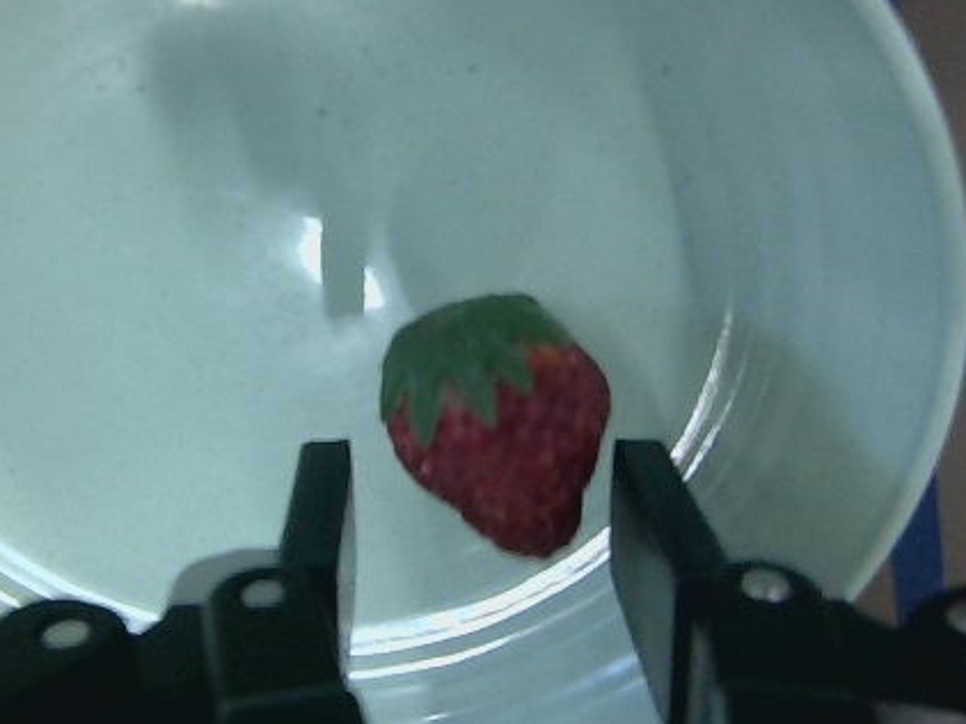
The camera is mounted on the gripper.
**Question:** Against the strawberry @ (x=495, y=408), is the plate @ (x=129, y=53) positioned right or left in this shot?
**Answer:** Left.

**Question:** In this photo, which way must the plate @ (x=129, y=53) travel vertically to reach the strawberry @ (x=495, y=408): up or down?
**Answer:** Down.

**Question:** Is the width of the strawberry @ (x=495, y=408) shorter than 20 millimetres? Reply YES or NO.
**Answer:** NO.

